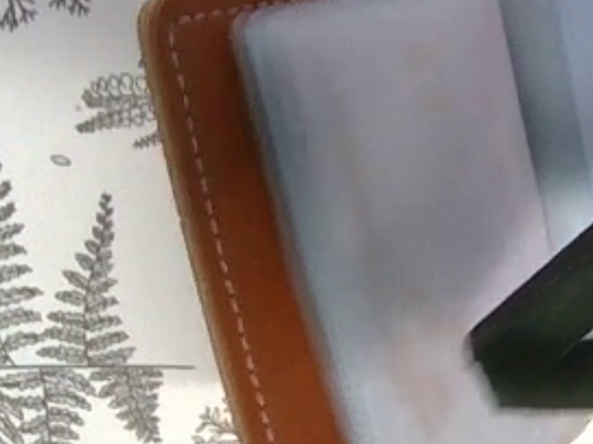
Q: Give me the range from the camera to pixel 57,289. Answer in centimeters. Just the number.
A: 19
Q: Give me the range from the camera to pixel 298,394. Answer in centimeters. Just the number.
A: 15
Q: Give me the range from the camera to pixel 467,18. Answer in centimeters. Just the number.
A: 17
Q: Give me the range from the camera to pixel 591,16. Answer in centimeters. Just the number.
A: 17
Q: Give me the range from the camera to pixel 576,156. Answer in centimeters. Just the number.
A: 17
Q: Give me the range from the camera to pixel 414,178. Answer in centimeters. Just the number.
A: 16
